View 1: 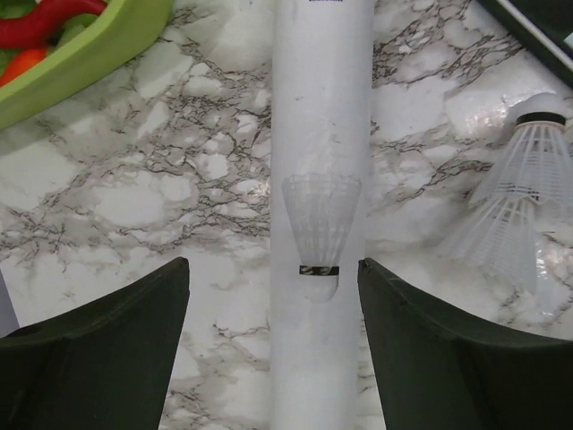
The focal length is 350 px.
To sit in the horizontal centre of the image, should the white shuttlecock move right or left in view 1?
left
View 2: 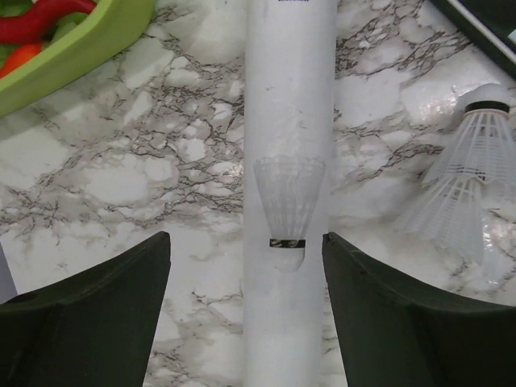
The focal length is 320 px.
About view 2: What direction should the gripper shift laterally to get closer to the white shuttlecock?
right
